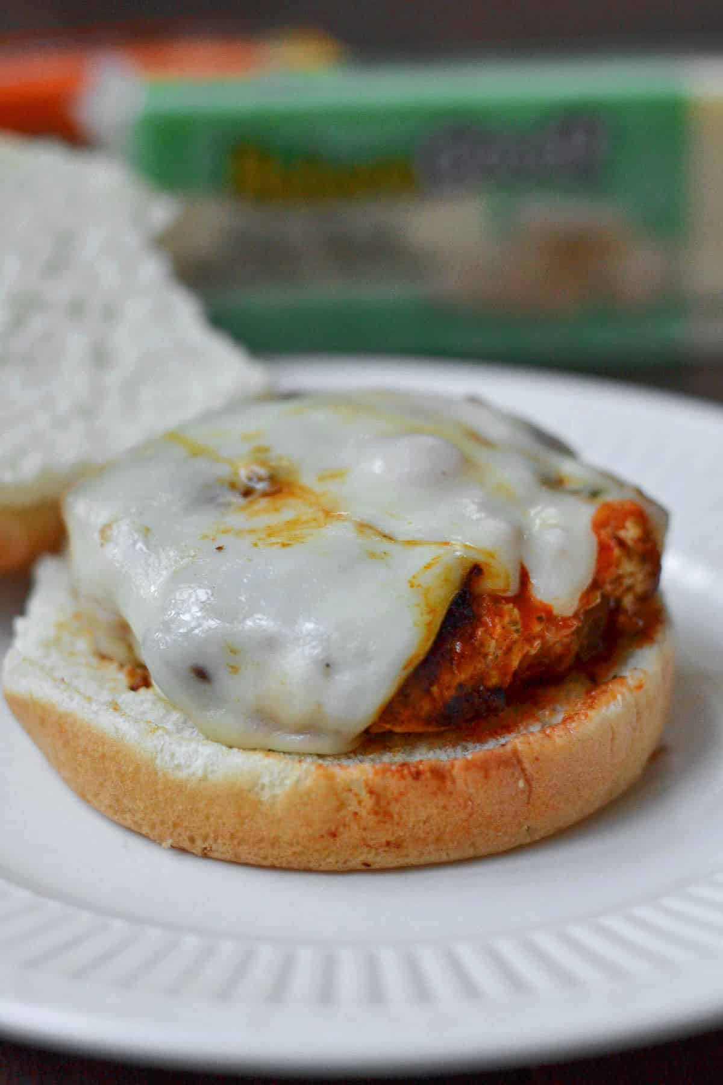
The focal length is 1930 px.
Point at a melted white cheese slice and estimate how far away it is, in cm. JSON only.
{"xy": [321, 553], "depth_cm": 28.8}
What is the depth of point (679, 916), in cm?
26.5
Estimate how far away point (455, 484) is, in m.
0.302
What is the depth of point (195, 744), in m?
0.289
